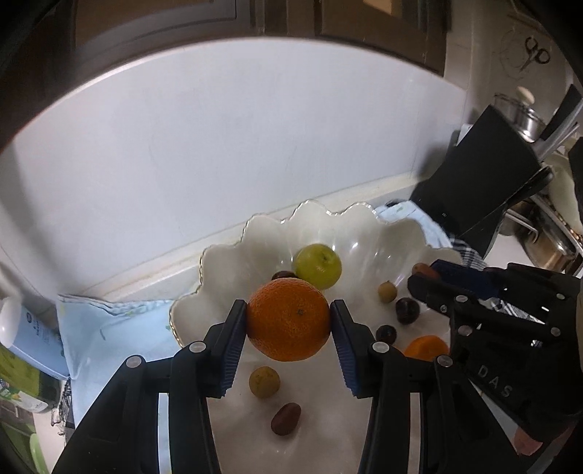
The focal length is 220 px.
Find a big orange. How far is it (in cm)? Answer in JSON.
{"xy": [289, 323], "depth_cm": 9.9}
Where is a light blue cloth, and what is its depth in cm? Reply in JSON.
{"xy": [109, 328], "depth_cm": 18.9}
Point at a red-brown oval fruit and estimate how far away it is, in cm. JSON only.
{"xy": [286, 418], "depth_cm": 13.9}
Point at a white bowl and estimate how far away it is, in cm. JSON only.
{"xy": [226, 263], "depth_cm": 20.5}
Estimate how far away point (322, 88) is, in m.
0.18
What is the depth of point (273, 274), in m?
0.23
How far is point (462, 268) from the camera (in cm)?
11.9
